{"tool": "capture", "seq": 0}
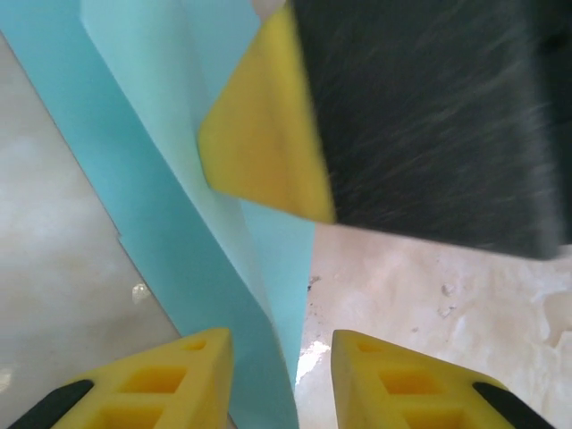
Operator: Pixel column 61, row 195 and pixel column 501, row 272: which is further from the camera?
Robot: pixel column 501, row 272
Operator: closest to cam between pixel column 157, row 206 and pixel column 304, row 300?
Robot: pixel column 157, row 206
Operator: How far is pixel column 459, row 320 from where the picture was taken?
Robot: about 165 mm
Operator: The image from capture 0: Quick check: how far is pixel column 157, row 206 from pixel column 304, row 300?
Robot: about 61 mm
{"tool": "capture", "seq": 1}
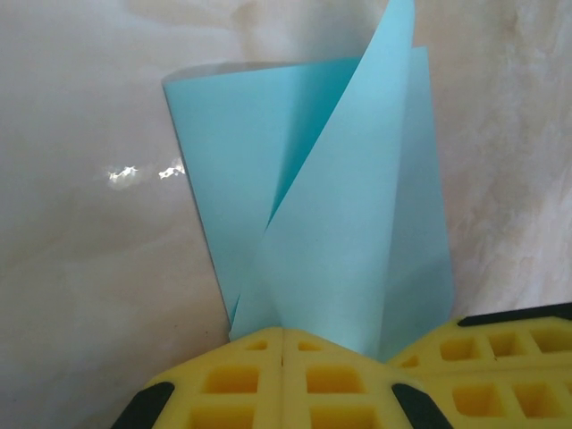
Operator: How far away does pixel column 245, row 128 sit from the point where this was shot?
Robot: about 82 mm
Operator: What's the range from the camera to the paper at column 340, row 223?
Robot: about 91 mm
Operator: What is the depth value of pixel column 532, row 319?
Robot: about 94 mm
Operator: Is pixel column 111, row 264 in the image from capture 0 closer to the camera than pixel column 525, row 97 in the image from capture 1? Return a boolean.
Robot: true
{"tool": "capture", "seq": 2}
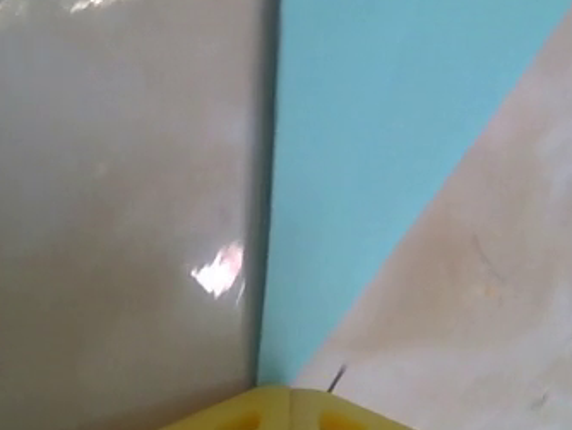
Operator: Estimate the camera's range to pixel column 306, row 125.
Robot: about 88 mm
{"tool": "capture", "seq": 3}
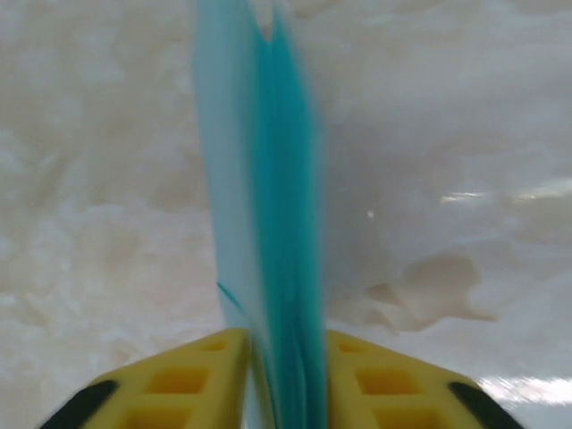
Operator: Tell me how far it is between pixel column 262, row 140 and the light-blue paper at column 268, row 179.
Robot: about 16 mm
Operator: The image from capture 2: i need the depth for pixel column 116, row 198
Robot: about 76 mm
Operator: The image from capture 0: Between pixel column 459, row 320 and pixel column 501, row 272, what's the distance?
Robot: about 49 mm
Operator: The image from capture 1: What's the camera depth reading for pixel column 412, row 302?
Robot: about 129 mm
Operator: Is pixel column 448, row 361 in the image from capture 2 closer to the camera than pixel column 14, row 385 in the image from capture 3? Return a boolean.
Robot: true
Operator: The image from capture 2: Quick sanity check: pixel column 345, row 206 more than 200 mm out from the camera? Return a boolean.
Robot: false
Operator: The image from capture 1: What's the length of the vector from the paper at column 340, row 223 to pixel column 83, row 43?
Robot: about 67 mm
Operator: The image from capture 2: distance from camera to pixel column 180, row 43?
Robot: about 77 mm
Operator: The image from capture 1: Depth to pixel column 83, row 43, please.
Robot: about 62 mm
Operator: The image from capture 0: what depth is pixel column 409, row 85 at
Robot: about 47 mm
